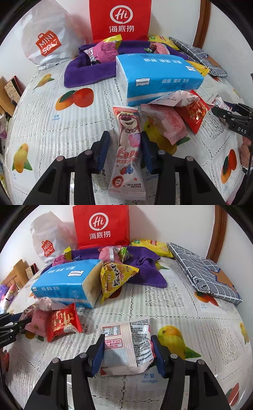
Looking through the camera, pixel column 156, row 118 is about 0.118 meters away.
The pink bear snack at column 128, row 151 is at a depth of 0.090 meters.
The distance from the camera to pixel column 179, row 43 minus the distance to pixel column 102, row 27 comes out to 0.081 meters.
The distance from the camera to pixel column 81, row 80 comes out to 0.181 meters.
The distance from the camera to pixel column 186, row 61 minus the distance to pixel column 175, row 147 comes out to 0.049 meters.
The estimated depth of pixel column 111, row 93 from the camera is 0.175 meters.
